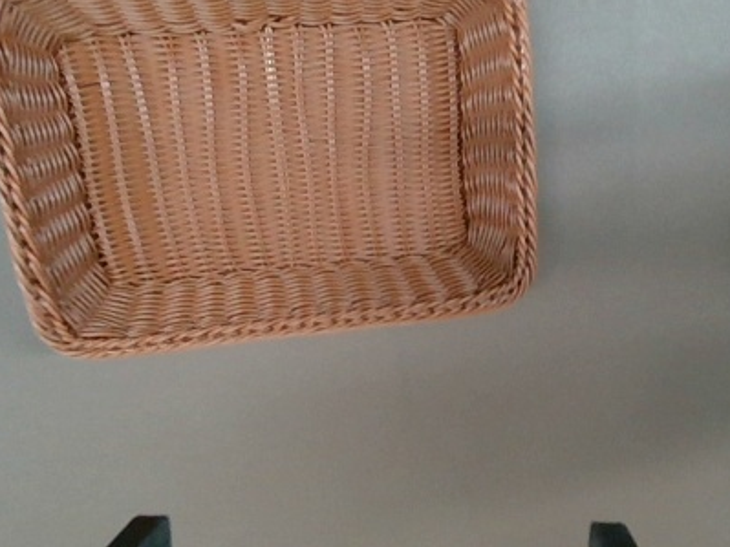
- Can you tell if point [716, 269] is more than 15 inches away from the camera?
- Yep
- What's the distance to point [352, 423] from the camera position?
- About 23.0 inches
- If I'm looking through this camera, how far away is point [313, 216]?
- About 21.2 inches
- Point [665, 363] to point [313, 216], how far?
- About 13.3 inches
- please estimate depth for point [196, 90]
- About 20.0 inches
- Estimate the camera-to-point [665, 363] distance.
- About 24.0 inches
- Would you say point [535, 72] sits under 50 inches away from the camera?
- Yep
